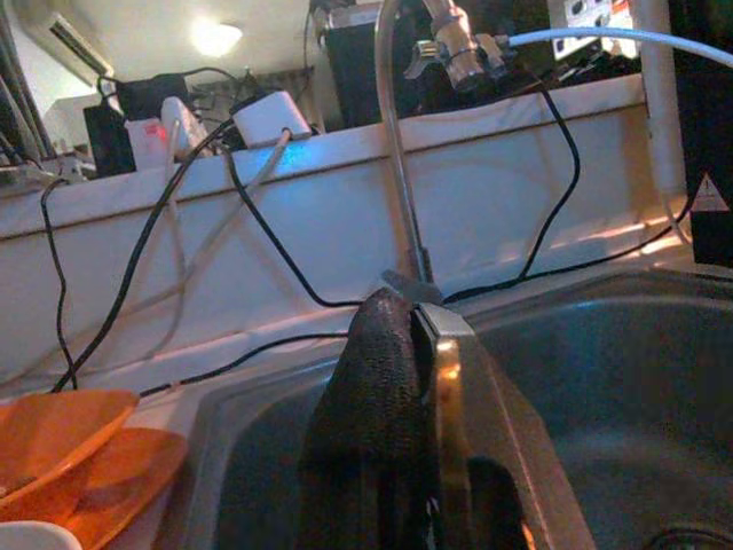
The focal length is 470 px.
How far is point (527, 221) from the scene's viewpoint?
601mm

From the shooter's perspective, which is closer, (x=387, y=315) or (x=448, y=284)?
(x=387, y=315)

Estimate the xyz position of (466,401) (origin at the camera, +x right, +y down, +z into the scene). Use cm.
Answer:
(1.4, 1.8, 6.5)

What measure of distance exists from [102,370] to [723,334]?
62.5 centimetres

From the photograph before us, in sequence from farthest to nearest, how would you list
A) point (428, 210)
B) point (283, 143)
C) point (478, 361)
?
point (428, 210)
point (283, 143)
point (478, 361)

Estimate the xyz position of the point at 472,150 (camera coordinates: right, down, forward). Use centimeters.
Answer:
(12.9, -15.4, 56.4)

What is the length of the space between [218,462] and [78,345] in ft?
0.80

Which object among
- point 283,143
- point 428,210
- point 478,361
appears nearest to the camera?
point 478,361

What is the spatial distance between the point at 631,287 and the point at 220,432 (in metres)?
0.46

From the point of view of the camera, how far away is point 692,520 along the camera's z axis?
1.375 ft

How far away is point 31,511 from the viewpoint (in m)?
0.26

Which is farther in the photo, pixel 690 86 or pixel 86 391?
pixel 690 86

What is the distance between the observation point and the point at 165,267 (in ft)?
1.62

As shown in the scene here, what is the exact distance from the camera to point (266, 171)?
0.49m

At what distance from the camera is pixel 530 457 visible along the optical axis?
0.200ft

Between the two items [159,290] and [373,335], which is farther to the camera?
[159,290]

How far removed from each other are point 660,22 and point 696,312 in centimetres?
30.1

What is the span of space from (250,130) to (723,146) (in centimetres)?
47.7

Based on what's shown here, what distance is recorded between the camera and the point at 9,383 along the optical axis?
472 mm

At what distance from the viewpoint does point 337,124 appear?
650mm

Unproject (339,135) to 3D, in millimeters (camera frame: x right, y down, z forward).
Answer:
(-31, -155, 509)

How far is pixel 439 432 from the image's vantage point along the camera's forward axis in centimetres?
6.2

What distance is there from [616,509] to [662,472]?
0.07 m
